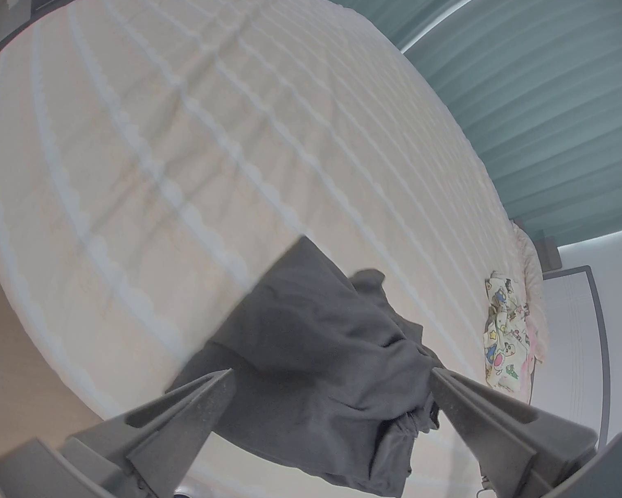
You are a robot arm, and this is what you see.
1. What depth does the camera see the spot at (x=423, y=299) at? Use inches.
11.5 inches.
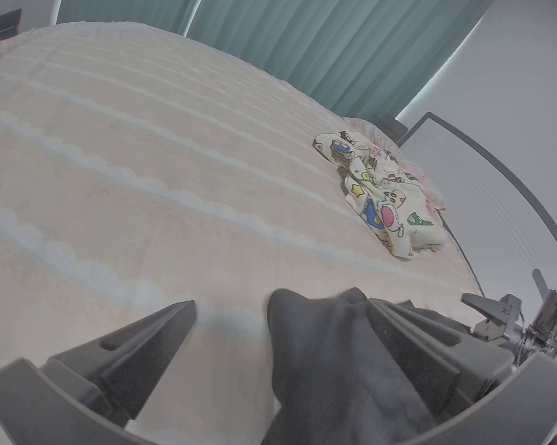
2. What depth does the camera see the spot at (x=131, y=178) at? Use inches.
4.6 inches.
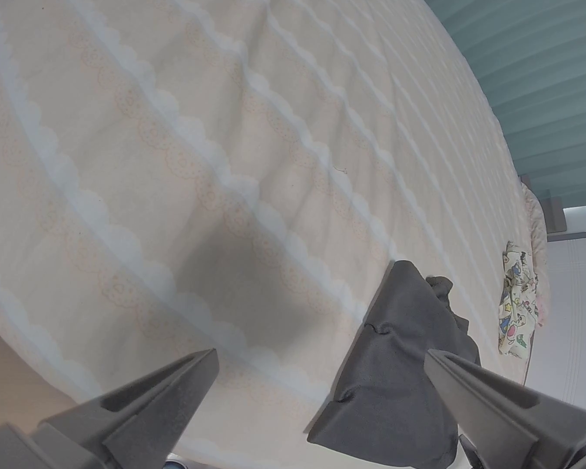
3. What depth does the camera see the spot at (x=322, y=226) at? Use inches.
6.9 inches.
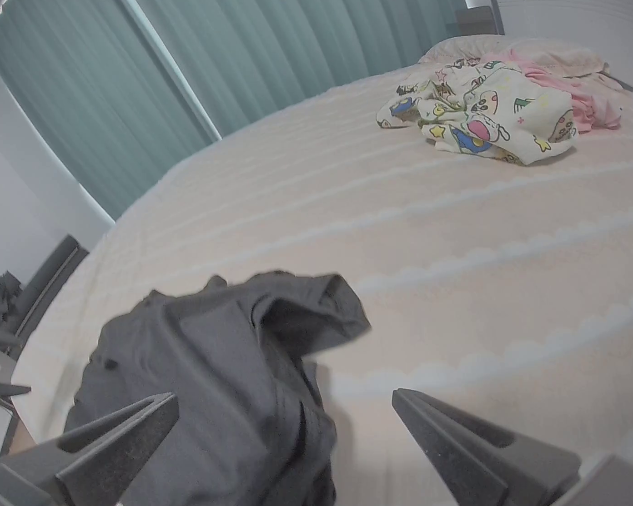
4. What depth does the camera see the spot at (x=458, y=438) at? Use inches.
2.0 inches.
